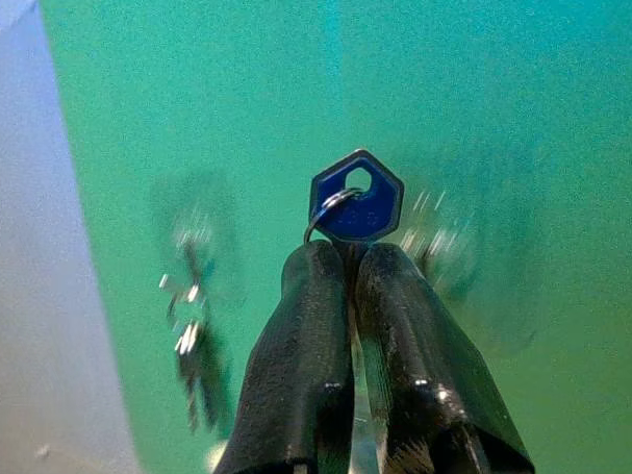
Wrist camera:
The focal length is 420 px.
Between the blue-headed key at 357,203 and the blurred hook at 443,244, what's the distance?
approximately 3.4 cm
Between the surface at 184,225 and the surface at 559,51, what's the distance?
approximately 13.6 cm
Between the surface at 268,119 and the surface at 377,67, what's the distance?
approximately 3.9 cm
Between the surface at 339,166 and the surface at 452,94, what's the distance?
approximately 3.8 cm
